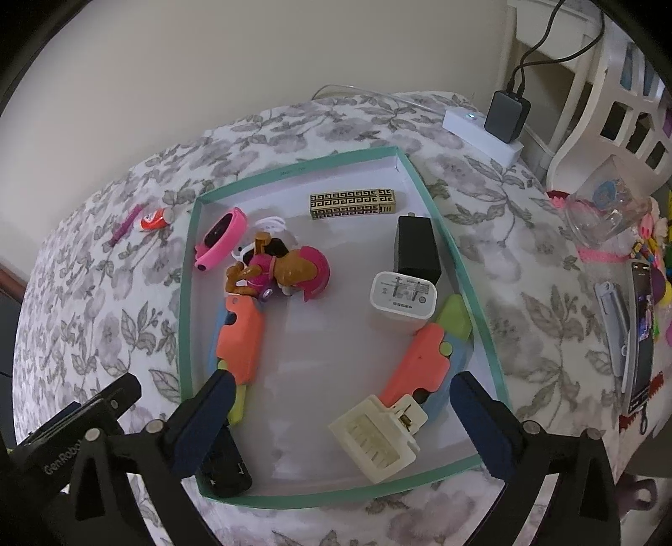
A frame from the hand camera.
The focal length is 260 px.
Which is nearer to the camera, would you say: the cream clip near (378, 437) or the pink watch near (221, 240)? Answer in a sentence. The cream clip is closer to the camera.
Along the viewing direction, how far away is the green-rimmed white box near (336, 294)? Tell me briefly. About 20.9 cm.
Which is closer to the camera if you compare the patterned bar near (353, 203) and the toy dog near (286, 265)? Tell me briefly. Closer: the toy dog
